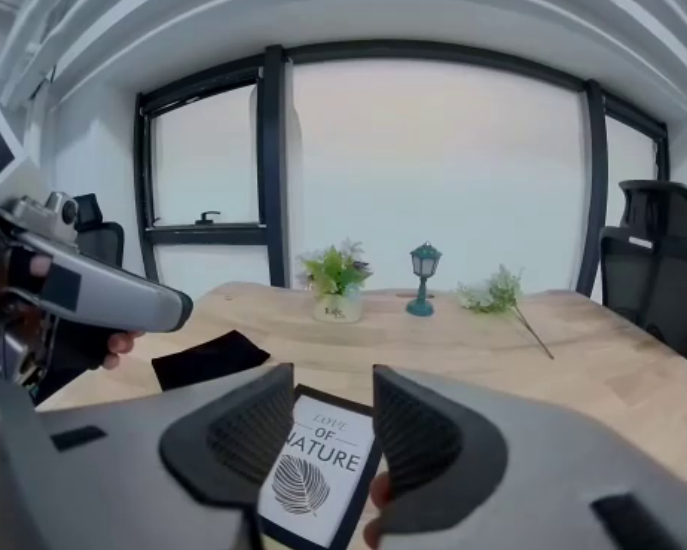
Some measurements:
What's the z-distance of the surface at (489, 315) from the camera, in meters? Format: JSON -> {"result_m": 0.560}
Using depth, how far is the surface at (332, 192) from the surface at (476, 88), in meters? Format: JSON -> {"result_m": 0.864}
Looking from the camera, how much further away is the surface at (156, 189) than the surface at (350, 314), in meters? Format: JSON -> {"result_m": 0.519}
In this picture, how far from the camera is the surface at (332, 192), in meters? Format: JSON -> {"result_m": 0.981}
